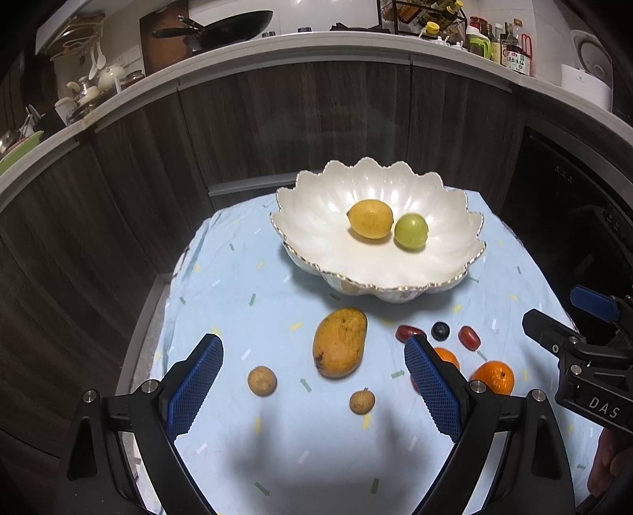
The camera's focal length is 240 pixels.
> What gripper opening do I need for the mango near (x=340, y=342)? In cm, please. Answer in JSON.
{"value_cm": 4.7}
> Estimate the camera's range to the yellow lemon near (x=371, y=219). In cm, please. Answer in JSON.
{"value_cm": 30.8}
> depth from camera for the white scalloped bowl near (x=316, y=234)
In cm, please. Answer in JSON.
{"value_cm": 35.5}
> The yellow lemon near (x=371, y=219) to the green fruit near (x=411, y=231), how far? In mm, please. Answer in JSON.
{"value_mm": 56}
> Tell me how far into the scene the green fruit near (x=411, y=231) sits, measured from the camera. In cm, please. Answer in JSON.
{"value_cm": 29.8}
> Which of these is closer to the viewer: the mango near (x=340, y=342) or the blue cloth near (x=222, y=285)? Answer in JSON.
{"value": "mango"}
